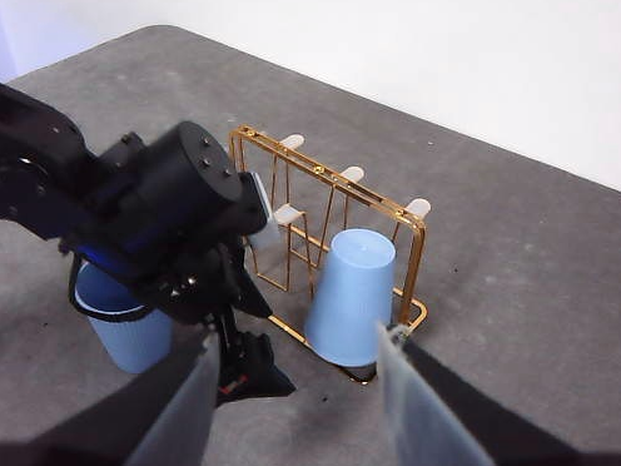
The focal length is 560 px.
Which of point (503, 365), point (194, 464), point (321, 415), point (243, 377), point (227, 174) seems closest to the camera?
point (194, 464)

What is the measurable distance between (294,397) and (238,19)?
2.428 ft

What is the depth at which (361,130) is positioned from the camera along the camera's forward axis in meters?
0.88

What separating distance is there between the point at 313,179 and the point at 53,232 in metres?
0.49

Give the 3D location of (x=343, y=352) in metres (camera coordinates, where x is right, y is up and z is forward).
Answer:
(0.030, -0.108, 0.510)

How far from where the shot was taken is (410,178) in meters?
0.80

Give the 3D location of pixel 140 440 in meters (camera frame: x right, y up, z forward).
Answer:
(-0.024, -0.030, 0.081)

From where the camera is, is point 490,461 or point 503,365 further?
point 503,365

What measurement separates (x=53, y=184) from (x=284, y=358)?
324 millimetres

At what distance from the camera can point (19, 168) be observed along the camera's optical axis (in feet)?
0.97

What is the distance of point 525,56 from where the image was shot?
0.77 meters

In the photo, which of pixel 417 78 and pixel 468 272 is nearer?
pixel 468 272

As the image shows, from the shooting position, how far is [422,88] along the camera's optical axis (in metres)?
0.89

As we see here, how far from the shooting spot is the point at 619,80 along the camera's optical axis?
72.1 cm

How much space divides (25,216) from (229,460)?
0.28 m

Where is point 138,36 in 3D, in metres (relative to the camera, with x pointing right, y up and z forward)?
(-0.328, 0.374, 1.077)

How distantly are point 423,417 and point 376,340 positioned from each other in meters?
0.41

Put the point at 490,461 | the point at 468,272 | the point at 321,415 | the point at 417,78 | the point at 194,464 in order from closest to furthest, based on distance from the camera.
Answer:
1. the point at 490,461
2. the point at 194,464
3. the point at 321,415
4. the point at 468,272
5. the point at 417,78

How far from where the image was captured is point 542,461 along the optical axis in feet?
0.22

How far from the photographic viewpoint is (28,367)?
0.55 m

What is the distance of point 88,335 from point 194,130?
1.098ft

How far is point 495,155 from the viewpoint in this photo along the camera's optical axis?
33.30 inches

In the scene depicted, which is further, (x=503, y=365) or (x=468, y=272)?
(x=468, y=272)
